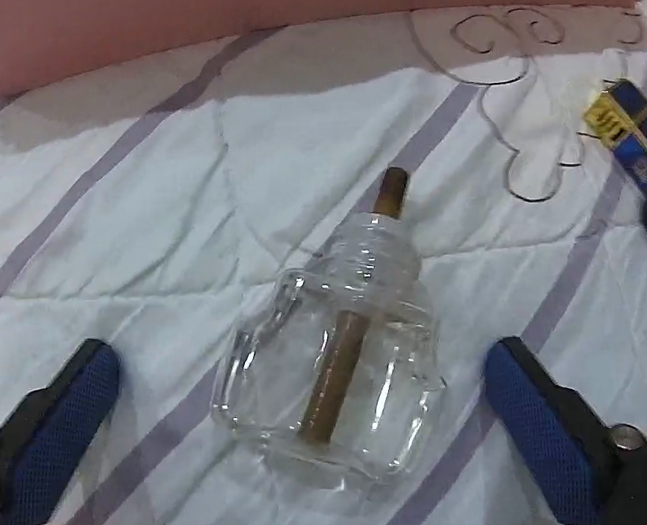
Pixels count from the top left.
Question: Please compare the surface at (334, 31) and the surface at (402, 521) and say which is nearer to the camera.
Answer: surface at (402, 521)

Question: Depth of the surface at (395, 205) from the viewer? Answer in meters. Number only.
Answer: 0.117

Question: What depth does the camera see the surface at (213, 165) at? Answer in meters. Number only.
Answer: 0.126

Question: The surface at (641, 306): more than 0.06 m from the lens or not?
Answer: Yes

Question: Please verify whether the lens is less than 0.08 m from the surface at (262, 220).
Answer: No

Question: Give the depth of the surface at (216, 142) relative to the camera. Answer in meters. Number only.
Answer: 0.128

